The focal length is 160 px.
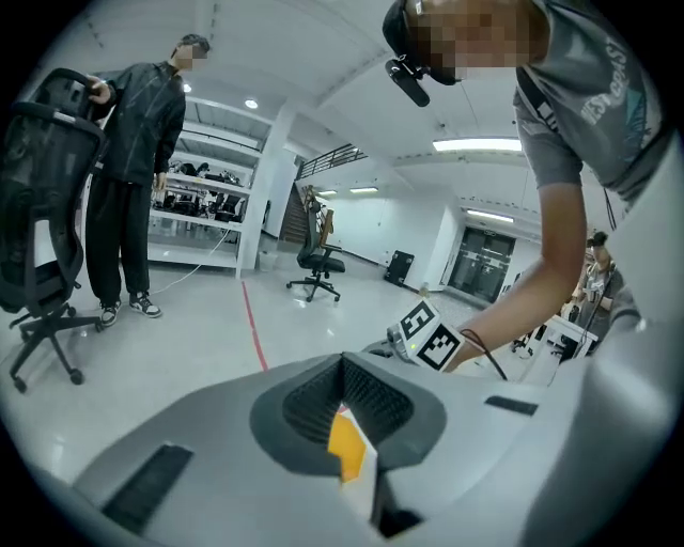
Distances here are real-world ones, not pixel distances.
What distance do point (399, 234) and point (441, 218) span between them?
1278 millimetres

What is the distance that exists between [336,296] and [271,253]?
129.3 centimetres

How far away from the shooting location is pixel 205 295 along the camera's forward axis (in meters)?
1.22

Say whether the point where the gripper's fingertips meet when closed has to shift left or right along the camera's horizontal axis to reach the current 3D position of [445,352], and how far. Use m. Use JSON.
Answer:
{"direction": "right", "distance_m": 0.131}

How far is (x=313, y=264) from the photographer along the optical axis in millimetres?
2055

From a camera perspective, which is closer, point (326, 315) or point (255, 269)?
point (326, 315)

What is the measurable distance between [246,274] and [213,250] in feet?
2.10

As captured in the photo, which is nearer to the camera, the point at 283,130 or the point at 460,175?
the point at 283,130

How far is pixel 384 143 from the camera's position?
9.366 feet

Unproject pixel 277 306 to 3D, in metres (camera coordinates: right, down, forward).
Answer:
(-0.641, 0.313, 1.529)

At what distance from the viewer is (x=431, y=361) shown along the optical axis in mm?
186

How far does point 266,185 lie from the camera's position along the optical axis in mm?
2074

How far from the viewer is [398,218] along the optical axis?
4.55 m

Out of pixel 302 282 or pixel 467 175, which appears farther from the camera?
pixel 467 175

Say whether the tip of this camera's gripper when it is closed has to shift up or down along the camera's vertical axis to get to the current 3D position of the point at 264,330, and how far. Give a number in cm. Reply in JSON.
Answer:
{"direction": "down", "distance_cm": 37.1}

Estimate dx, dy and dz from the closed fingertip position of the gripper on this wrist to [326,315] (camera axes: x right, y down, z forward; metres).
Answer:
(-0.166, 0.374, 1.534)

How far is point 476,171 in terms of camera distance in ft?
7.99

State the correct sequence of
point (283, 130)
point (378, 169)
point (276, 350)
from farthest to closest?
point (378, 169), point (283, 130), point (276, 350)

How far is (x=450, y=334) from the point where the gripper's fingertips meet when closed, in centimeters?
15.9

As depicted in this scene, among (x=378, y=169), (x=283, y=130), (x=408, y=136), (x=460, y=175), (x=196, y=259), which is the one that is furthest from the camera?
(x=378, y=169)

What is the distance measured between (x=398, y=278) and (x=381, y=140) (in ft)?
11.22

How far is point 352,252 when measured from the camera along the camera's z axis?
225.04 inches

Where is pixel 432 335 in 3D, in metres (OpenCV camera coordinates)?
(0.119, 0.081, 0.189)

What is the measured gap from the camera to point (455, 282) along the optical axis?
5.09 m

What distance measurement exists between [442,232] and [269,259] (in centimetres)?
426.4

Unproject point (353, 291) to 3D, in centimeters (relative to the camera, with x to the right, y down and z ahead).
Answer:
(19.1, 27.1, 265.1)

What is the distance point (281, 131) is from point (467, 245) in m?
6.29
